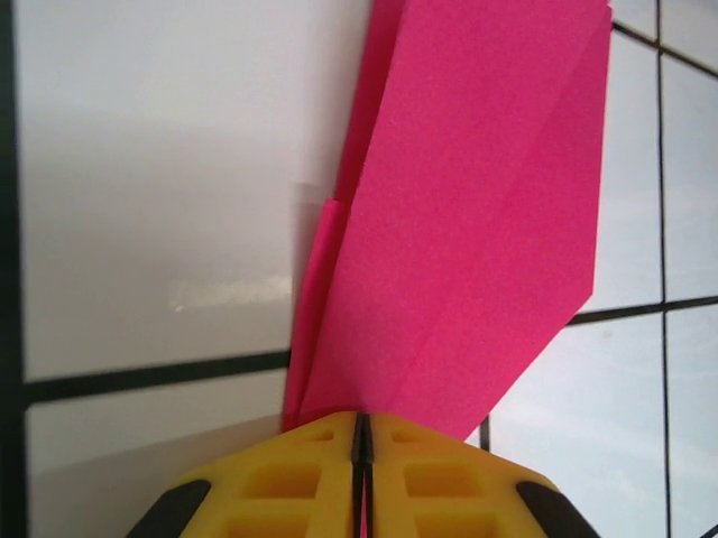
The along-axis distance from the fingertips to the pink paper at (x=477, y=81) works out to 1.9 in.
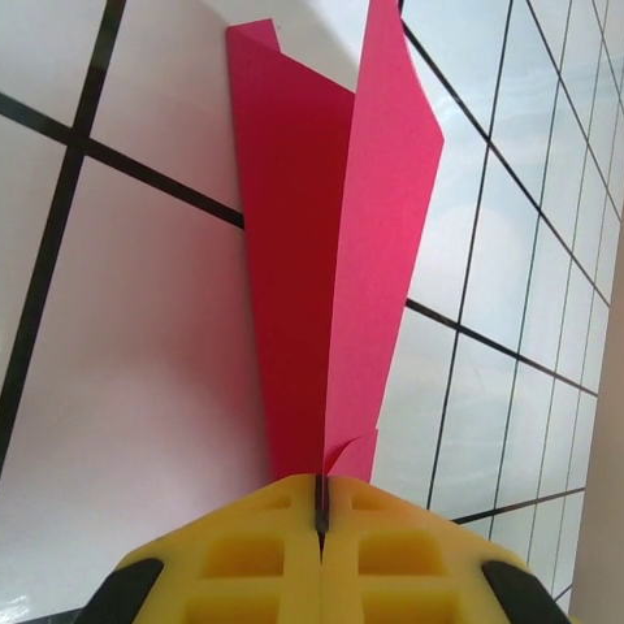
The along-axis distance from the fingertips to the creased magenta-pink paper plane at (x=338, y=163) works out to 3.4 in.
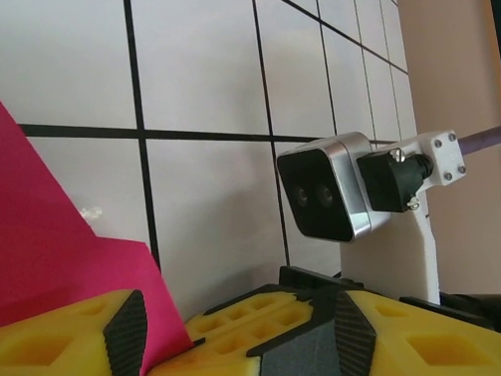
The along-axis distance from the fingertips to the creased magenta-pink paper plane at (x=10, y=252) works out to 0.8 in.
